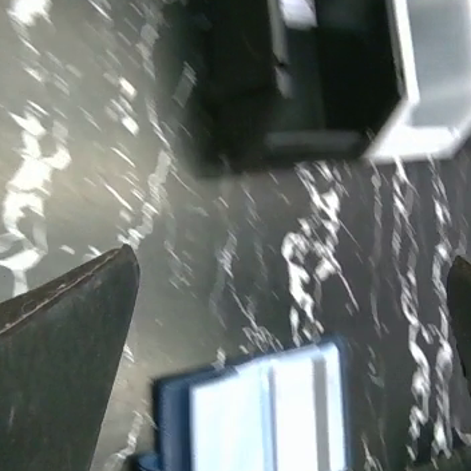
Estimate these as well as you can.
Query: Report fingertip-to-navy-blue bifold card holder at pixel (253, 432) range. Use m.
Result: About 0.237 metres.
